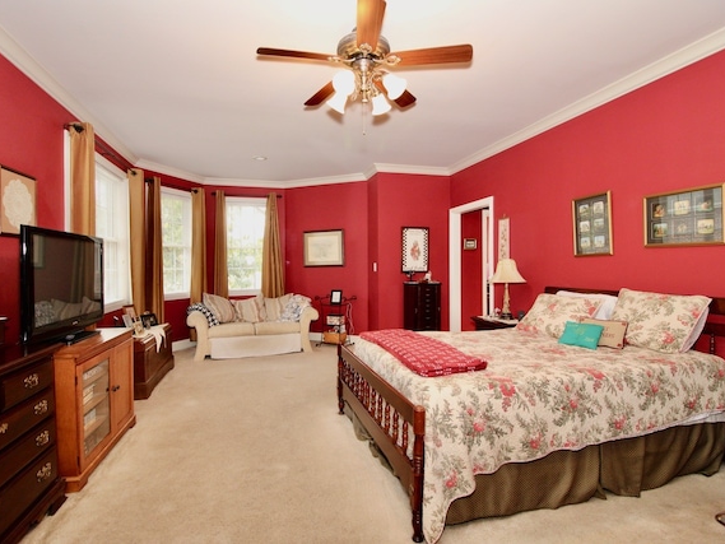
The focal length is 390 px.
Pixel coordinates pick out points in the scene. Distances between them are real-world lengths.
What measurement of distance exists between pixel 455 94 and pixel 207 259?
4.61 m

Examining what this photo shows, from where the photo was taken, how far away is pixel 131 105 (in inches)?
138

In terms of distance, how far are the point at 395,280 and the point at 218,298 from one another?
265cm

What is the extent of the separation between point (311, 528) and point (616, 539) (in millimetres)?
1459

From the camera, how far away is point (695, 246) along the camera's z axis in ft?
9.14

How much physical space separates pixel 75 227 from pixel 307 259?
3.64 m

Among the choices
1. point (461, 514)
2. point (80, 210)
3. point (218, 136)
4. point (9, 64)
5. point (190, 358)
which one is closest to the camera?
point (461, 514)

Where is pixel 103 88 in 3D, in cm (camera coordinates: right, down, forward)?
(-214, -152, 316)

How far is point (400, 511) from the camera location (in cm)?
207

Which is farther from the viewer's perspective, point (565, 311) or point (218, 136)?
point (218, 136)

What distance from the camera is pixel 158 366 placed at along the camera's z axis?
4.25 metres

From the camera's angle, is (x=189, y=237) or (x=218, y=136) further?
(x=189, y=237)

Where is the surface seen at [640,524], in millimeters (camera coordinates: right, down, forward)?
(1392, 1267, 1994)

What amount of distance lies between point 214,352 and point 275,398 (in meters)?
1.91

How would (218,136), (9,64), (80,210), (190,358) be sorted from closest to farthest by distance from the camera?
(9,64), (80,210), (218,136), (190,358)

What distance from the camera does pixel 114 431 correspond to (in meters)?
2.70

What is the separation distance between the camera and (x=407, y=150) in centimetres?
500

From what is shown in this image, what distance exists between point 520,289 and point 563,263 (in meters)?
0.72

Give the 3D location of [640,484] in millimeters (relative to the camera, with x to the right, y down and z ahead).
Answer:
(1580, 1212, 2262)

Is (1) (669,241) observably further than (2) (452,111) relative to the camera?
No

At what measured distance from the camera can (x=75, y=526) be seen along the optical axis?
1897 mm

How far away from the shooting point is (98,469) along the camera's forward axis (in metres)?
2.43

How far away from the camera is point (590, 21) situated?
2412 millimetres
